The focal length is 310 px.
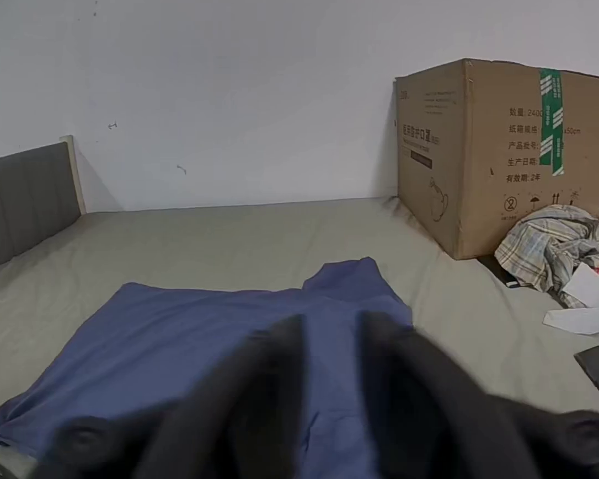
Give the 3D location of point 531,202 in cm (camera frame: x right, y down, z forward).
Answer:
(59.5, -7.4, 65.7)

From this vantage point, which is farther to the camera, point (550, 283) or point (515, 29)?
point (515, 29)

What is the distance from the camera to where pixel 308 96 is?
3.735ft

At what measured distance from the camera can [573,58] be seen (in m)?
0.95

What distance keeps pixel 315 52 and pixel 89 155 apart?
1154 millimetres

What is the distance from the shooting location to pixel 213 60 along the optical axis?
1089 millimetres

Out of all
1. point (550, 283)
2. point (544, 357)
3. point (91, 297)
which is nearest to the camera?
point (544, 357)

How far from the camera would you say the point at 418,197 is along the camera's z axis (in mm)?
1000

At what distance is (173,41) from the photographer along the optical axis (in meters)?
1.06

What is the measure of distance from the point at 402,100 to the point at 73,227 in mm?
1475

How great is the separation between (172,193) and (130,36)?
2.398ft

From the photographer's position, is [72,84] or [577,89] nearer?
[577,89]

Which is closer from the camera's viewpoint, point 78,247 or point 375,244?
point 375,244

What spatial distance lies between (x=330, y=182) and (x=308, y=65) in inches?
19.13

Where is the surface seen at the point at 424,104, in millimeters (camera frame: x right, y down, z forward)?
(379, -404, 837)

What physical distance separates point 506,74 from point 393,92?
0.62 metres

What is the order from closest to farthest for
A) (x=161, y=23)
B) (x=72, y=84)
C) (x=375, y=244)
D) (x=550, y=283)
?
(x=550, y=283) → (x=375, y=244) → (x=161, y=23) → (x=72, y=84)

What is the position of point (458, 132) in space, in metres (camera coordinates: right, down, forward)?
(0.374, -0.243, 0.640)

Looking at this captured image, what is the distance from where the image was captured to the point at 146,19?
1013 millimetres

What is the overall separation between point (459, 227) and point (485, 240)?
0.288 feet

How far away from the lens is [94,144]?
1.25 meters

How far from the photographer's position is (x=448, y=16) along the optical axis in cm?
94.8

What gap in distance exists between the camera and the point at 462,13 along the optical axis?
934mm
